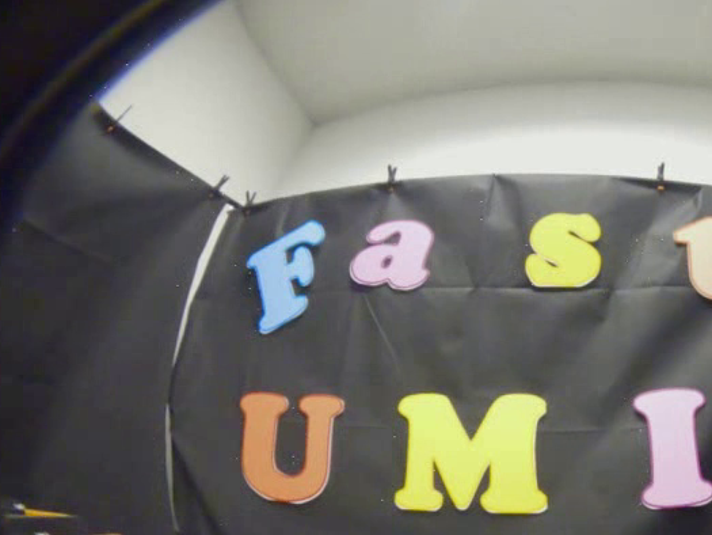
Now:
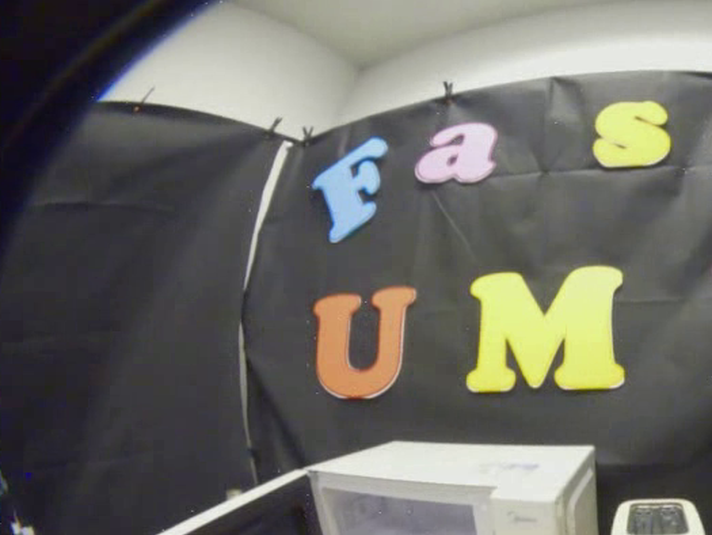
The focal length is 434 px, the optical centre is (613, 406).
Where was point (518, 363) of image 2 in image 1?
[445, 485]
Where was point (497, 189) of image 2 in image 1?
[428, 301]
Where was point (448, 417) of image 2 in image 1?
[377, 531]
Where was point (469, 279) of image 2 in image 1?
[397, 396]
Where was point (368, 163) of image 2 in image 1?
[303, 249]
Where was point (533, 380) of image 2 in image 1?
[460, 503]
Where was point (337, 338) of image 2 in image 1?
[263, 438]
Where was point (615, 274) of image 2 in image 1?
[539, 404]
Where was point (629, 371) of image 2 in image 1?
[552, 498]
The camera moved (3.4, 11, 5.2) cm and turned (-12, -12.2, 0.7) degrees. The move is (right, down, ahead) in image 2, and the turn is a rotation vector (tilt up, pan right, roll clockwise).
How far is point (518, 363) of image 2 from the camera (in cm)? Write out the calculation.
In image 1: (445, 485)
Lens distortion: too large to triangulate
Depth ≈ 94.6 cm
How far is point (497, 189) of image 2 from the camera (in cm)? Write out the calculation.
In image 1: (428, 301)
Lens distortion: too large to triangulate
Depth ≈ 93.9 cm
